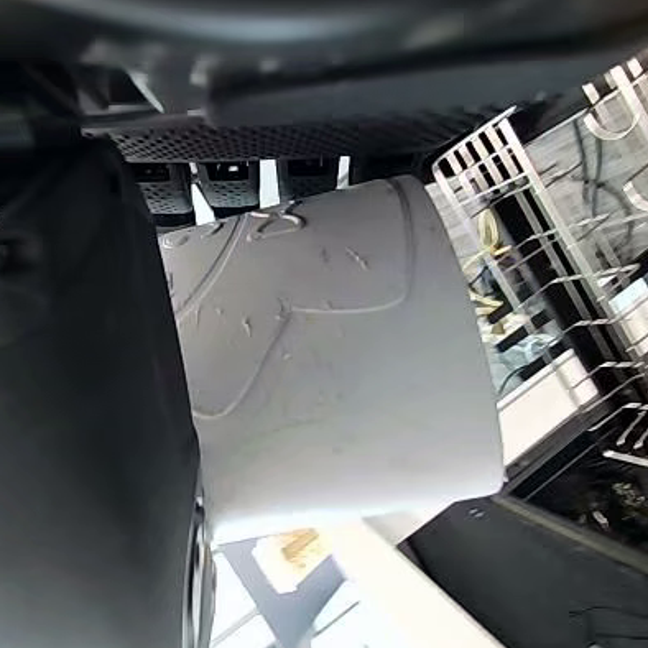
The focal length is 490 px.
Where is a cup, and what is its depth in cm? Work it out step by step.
Pixel: (344, 347)
Endpoints: (307, 199), (363, 515)
Apparent span = sqrt((363 - 307)**2 + (515 - 199)**2) = 321 px
Real span ~ 5.8 cm
Distance = focal length * real span / apparent span = 490 * 5.8 / 321 = 8.9 cm
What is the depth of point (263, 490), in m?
0.084
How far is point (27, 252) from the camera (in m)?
0.043
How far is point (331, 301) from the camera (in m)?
0.085
